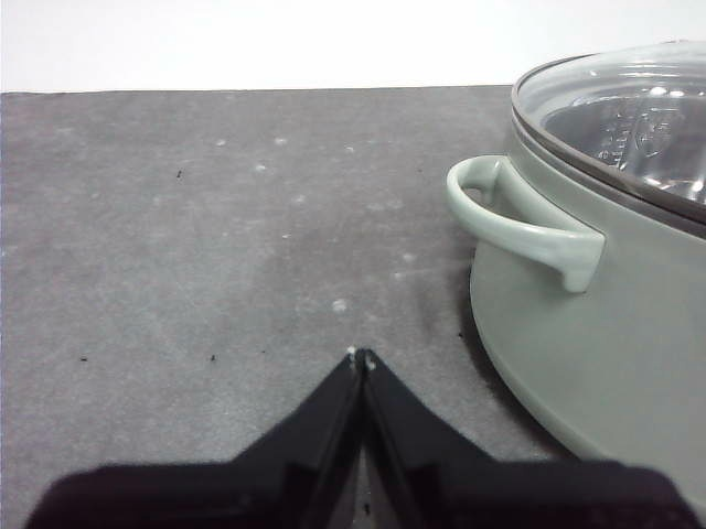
**Work out which of the spot at pixel [168, 159] and the spot at pixel [72, 231] is closer to the camera.**
The spot at pixel [72, 231].

**What's the depth of the spot at pixel [97, 86] in this frame?**
703 millimetres.

**Depth difference? the spot at pixel [535, 87] vs. the spot at pixel [650, 452].**
80 millimetres.

**the camera and the spot at pixel [8, 402] more than 120 millimetres apart? (Y/N)**
Y.

